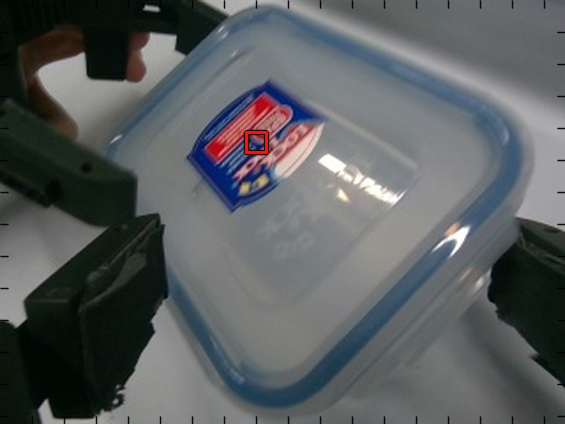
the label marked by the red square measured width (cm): 4
